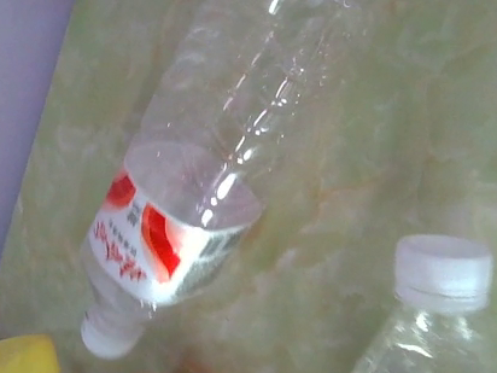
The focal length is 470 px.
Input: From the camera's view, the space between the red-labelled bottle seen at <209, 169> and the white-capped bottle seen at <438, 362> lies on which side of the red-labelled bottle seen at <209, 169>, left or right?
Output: right
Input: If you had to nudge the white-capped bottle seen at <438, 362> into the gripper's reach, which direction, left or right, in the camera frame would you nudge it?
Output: left
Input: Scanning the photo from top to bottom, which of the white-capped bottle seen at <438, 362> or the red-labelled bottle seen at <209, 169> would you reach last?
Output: the white-capped bottle
